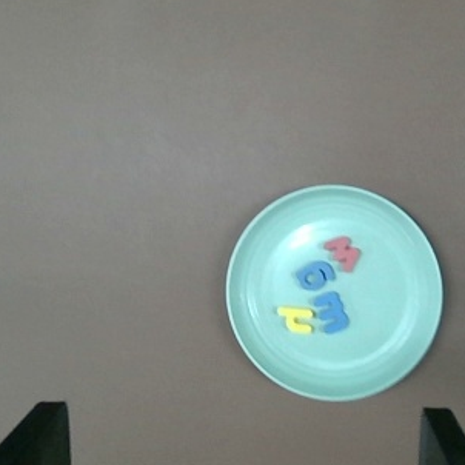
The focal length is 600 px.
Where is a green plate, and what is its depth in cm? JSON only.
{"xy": [334, 281], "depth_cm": 57.4}
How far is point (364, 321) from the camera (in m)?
0.569
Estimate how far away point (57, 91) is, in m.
0.615
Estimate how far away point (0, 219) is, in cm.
62.0
